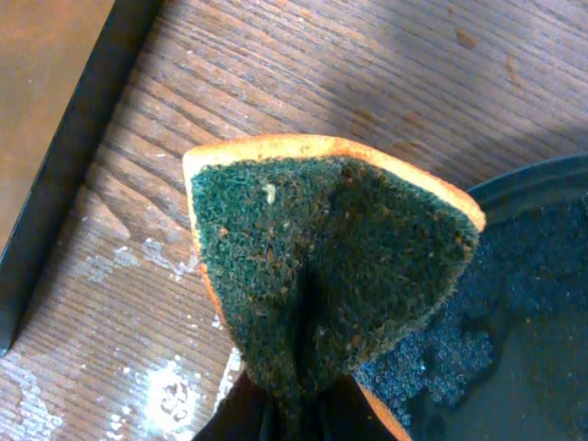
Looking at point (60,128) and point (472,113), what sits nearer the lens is point (60,128).
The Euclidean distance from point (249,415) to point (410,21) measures 7.9 inches.
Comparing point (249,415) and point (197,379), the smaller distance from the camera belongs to point (249,415).
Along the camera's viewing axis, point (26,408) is 7.4 inches out.
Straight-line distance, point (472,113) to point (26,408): 10.3 inches.
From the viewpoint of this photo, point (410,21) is 7.8 inches away.
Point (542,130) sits 7.8 inches from the camera.
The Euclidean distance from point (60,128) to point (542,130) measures 8.7 inches.
